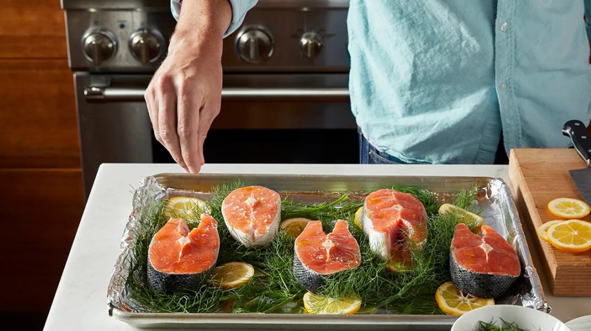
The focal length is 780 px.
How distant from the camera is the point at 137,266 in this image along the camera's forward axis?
3.49 feet

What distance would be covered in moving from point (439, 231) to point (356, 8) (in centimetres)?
54

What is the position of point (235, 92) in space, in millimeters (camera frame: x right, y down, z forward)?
(-158, -194, 2076)

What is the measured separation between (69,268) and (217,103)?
0.31 metres

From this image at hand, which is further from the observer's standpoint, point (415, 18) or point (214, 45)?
point (415, 18)

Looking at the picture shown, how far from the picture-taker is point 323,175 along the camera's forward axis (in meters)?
1.30

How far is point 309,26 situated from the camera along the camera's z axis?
2.06 metres

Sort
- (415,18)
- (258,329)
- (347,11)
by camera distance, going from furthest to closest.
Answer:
(347,11) → (415,18) → (258,329)

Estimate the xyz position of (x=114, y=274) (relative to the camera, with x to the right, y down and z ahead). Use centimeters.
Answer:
(-24, 14, 102)

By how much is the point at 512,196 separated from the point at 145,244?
0.57m

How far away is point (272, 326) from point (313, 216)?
0.28m

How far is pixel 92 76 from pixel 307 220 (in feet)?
3.64

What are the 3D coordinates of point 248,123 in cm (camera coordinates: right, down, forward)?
(-13, -12, 216)

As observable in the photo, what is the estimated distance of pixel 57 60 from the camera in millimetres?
2126

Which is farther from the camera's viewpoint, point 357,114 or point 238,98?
point 238,98

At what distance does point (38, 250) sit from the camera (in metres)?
2.38

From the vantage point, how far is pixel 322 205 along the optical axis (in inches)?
48.7

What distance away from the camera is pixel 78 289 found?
1060 millimetres

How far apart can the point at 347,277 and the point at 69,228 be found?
5.03 ft

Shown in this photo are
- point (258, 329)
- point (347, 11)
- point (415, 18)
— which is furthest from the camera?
point (347, 11)

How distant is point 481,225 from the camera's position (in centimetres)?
116

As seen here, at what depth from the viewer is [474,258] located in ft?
3.35

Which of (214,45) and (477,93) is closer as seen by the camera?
(214,45)
